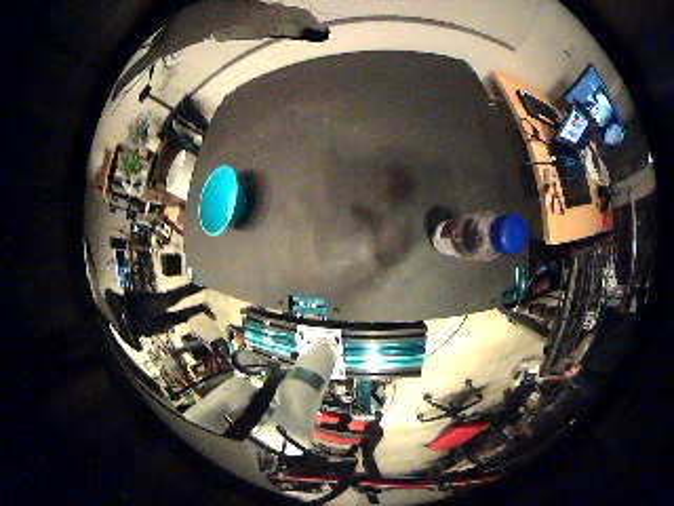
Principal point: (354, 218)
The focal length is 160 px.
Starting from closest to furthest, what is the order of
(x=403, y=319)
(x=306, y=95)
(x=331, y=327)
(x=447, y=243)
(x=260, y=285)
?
(x=447, y=243)
(x=403, y=319)
(x=260, y=285)
(x=331, y=327)
(x=306, y=95)

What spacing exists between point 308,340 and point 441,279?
0.402m

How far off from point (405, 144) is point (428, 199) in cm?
14.5

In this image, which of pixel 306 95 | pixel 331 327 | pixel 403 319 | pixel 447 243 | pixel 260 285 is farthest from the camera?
pixel 306 95

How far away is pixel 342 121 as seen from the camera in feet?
1.317

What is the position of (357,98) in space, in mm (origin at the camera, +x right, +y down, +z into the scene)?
(-27, -343, 416)

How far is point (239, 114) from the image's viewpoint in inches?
18.89

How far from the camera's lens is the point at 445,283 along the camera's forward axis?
0.294 metres

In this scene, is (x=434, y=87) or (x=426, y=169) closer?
(x=426, y=169)

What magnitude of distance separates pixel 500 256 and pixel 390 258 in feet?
0.825

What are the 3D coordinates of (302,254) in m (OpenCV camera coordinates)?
(-0.142, 0.090, 0.340)

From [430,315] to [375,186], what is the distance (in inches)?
11.75

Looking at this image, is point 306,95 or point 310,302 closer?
point 310,302

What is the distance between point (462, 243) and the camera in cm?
18.7

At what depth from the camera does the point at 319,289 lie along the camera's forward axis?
12.62 inches

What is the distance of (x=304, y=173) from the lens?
0.379 m

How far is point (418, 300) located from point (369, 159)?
1.072ft

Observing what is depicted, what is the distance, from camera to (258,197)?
38.3 centimetres

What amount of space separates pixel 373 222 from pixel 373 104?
1.096 ft

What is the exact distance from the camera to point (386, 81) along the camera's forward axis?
422mm

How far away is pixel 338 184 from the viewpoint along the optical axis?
363 mm

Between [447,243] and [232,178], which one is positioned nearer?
[447,243]

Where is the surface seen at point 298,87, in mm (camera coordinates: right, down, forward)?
(-248, -459, 464)
